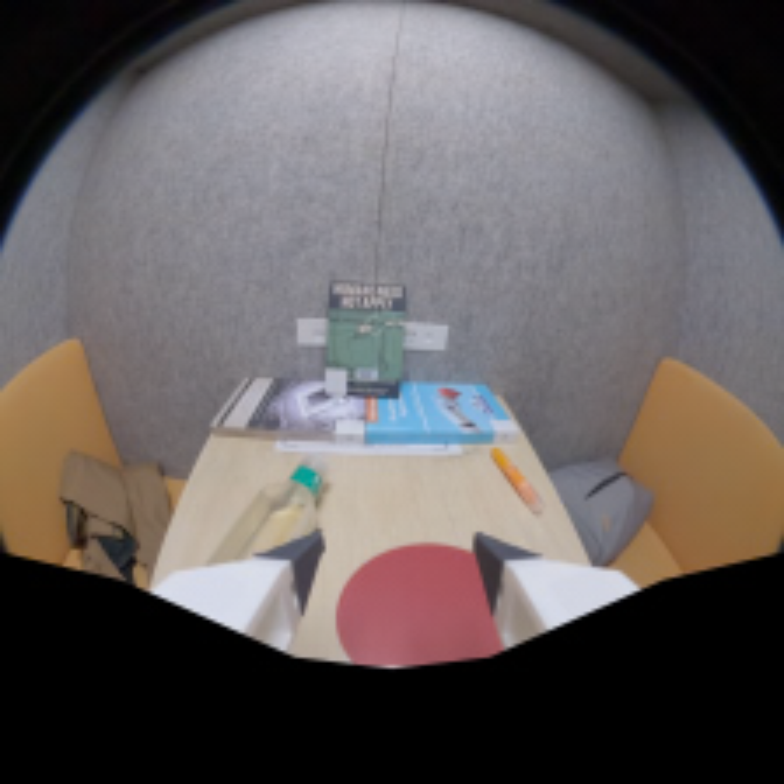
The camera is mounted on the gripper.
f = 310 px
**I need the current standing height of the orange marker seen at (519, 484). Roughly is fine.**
It stands 17 millimeters high.

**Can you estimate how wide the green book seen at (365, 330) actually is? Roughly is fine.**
About 133 millimeters, judging by the image.

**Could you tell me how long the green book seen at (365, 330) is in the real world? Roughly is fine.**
198 millimeters.

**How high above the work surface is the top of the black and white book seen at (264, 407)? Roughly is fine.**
It reaches 26 millimeters.

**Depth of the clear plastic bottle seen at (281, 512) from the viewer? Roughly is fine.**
The clear plastic bottle seen at (281, 512) sits about 304 millimeters away.

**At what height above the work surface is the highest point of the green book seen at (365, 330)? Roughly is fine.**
It reaches 208 millimeters.

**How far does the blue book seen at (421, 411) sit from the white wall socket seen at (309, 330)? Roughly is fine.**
~263 millimeters

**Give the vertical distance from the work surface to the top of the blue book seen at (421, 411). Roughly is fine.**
Its top is 26 millimeters up.

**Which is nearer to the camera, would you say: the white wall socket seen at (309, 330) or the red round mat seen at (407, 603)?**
Looks like the red round mat.

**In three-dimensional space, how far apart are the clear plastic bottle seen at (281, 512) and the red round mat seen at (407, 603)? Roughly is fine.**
165 millimeters

